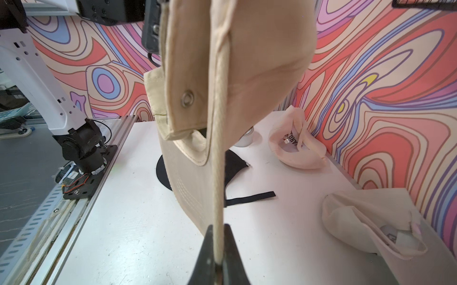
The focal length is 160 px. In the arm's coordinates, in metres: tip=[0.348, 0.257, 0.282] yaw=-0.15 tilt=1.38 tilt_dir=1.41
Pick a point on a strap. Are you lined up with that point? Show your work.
Strap: at (270, 194)
Where the gripper would land, going straight down: (221, 233)
Gap right in the picture ≈ 0.141 m
Gap up in the picture ≈ 0.213 m
Picture right, in the arm's axes = (cos(yaw), sin(yaw)) = (cos(-0.15), sin(-0.15)) = (0.989, -0.149)
Picture up, in the arm's axes = (-sin(yaw), cos(yaw)) = (0.149, 0.989)
Move = gap right × picture right + gap up × picture up = 0.141 × (0.989, -0.149) + 0.213 × (0.149, 0.989) = (0.171, 0.190) m
New position = tip + move = (0.348, 0.257) + (0.171, 0.190) = (0.519, 0.447) m
Length of the move = √(0.171² + 0.190²) = 0.256 m
Lined up (within 0.02 m)? 0.256 ≥ 0.02, so no
